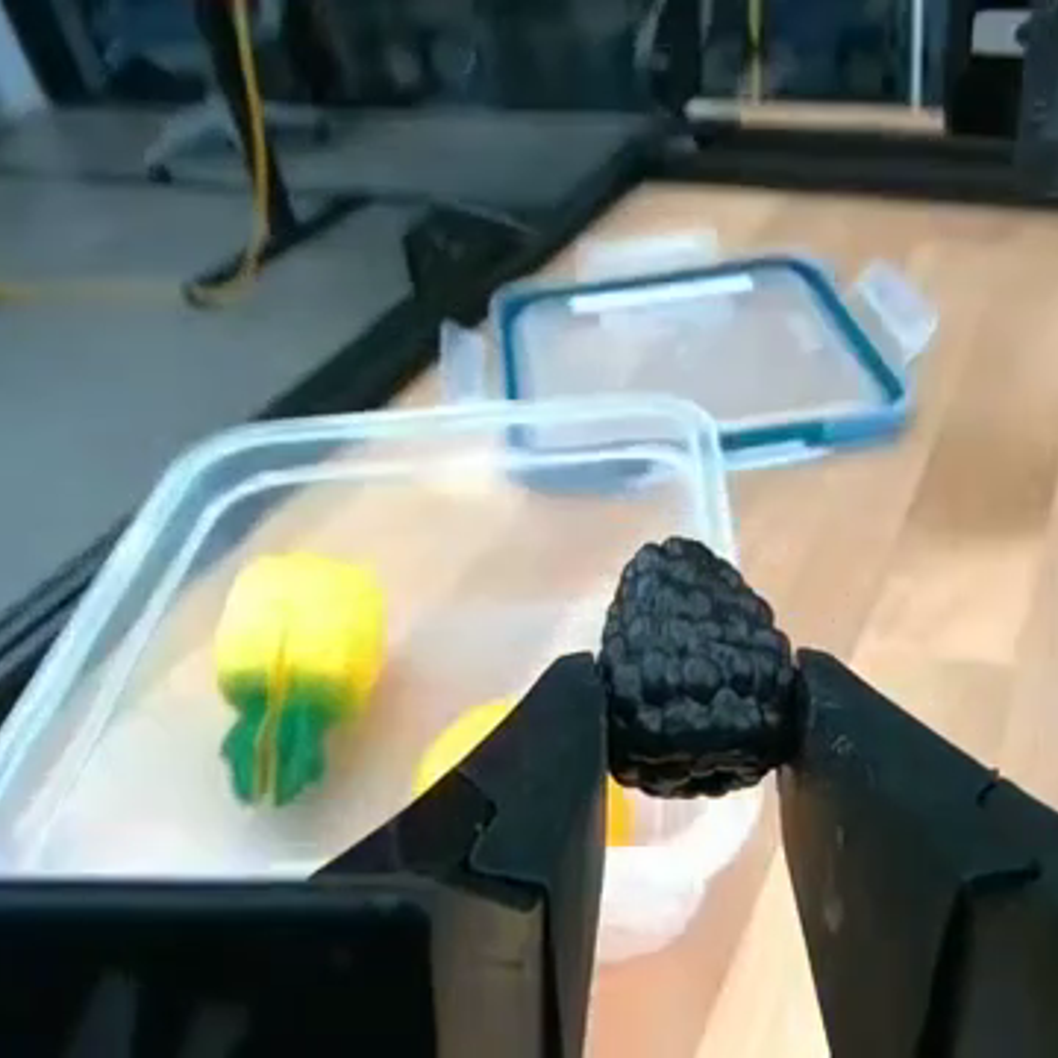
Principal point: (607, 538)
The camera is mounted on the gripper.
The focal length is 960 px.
Give the 3D coordinates of the small dark bumpy berry relative to the camera origin, in centimetres, with the axis convention x right, y up, z forward.
0.9, -1.2, 9.9
